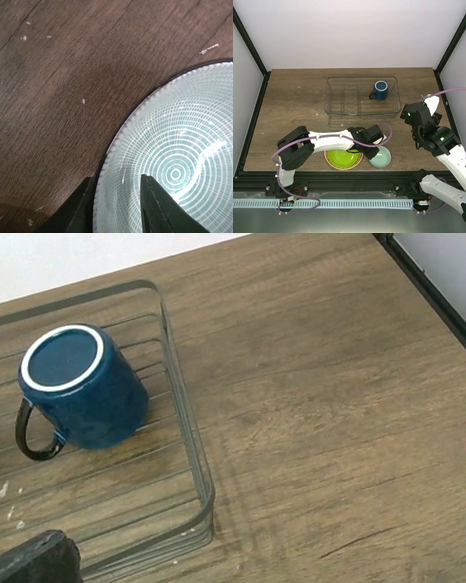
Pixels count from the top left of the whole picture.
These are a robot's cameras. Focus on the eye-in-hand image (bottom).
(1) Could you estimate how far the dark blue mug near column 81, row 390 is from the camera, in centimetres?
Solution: 37.0
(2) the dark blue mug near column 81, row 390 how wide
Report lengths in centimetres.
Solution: 9.6
